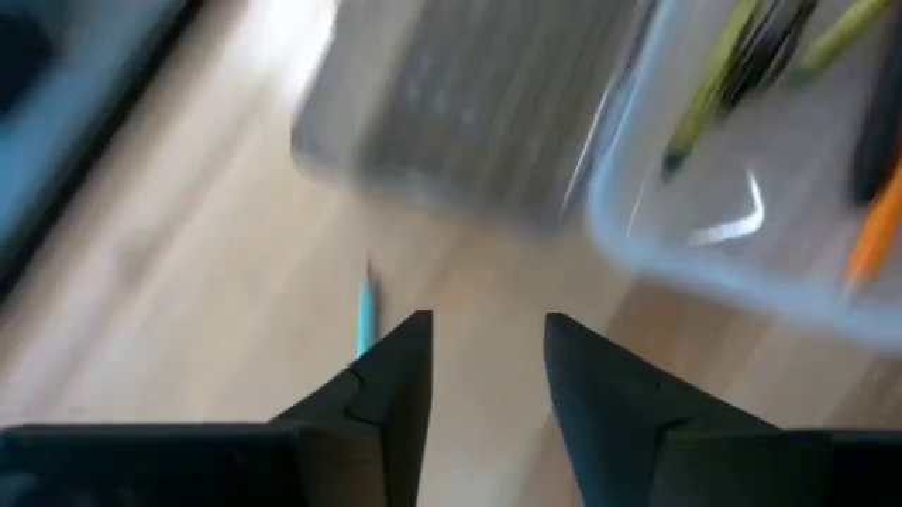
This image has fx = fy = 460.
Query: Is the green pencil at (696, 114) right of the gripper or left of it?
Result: The answer is right.
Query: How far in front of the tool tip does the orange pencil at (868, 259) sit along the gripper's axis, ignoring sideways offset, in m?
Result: Estimated 0.036 m.
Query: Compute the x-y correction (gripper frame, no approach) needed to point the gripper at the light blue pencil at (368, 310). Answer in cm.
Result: Shift 4.9 cm to the left and 3.6 cm down.
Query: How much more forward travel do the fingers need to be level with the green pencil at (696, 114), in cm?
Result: The green pencil at (696, 114) is 7.9 cm ahead.
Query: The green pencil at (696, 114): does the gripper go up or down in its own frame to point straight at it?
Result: To aim directly at the green pencil at (696, 114), the end effector must shift, in its own frame, up.
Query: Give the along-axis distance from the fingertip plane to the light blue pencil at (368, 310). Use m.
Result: About 0.087 m.
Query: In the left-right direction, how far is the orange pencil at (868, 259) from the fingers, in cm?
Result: From here, 11.9 cm to the right.
